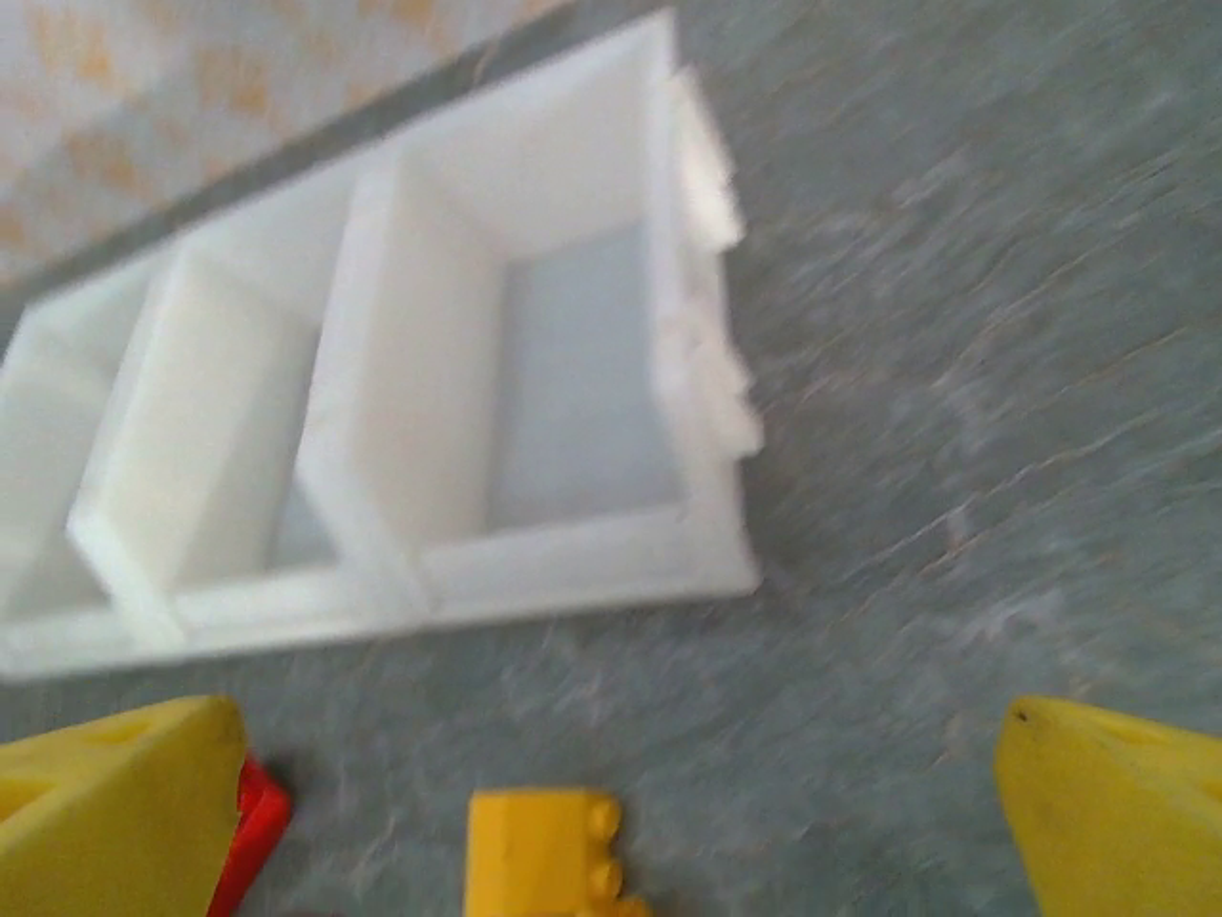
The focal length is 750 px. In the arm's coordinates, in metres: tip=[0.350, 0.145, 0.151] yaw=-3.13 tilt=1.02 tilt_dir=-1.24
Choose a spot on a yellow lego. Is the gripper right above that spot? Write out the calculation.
Yellow lego: at (541, 858)
Going straight down, the gripper lands at: (853, 791)
Error right in the image ≈ -0.081 m
Error up in the image ≈ -0.015 m
Image right, in the arm's axes = (cos(yaw), sin(yaw)) = (cos(-3.13), sin(-3.13)) = (-1.000, -0.012)
Image up, in the arm's axes = (-sin(yaw), cos(yaw)) = (0.012, -1.000)
Move = error right * image right + error up * image up = -0.081 * (-1.000, -0.012) + (-0.015) * (0.012, -1.000) = (0.081, 0.016) m
Target = tip + move = (0.350, 0.145) + (0.081, 0.016) = (0.431, 0.161) m
Length of the move = sqrt(0.081^2 + 0.016^2) = 0.083 m
Lined up (within 0.02 m)? 0.083 >= 0.02, so no
